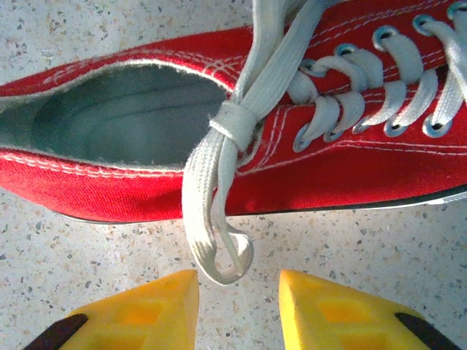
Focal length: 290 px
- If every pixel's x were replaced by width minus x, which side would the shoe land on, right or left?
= left
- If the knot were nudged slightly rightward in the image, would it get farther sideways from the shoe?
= no
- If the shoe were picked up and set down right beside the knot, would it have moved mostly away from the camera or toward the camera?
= toward the camera
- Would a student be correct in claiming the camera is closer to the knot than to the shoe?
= yes
